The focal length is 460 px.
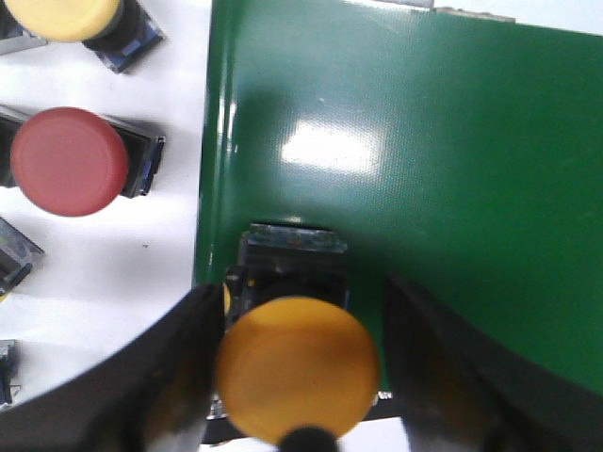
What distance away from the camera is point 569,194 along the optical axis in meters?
0.19

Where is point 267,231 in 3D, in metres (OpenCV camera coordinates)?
(-0.013, 0.009, 0.166)

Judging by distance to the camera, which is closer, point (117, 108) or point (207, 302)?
point (207, 302)

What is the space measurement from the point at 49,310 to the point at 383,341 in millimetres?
200

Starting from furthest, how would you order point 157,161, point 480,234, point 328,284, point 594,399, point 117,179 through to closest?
point 157,161 > point 480,234 > point 117,179 > point 328,284 > point 594,399

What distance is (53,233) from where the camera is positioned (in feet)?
0.79

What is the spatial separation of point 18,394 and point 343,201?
212 millimetres

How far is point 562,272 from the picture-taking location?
0.19 m

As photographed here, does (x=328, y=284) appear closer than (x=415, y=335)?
No

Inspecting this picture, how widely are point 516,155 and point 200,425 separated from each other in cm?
15.0

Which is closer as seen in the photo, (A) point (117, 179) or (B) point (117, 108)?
(A) point (117, 179)

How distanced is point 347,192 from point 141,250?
0.13 m

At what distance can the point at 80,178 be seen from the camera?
0.16 meters

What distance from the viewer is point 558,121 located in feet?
0.60

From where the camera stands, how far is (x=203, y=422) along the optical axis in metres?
0.10

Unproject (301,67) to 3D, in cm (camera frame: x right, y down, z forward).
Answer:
(0.0, -5.1, 17.0)

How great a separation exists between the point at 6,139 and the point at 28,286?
8.9 centimetres

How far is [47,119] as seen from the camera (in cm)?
16.0

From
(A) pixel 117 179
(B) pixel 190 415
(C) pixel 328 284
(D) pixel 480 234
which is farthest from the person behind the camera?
(D) pixel 480 234

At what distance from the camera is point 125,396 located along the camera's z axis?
68mm

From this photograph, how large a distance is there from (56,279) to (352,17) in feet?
0.65

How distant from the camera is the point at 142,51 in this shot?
214mm

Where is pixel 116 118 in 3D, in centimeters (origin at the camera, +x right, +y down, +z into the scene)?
(-9.3, -4.4, 23.3)
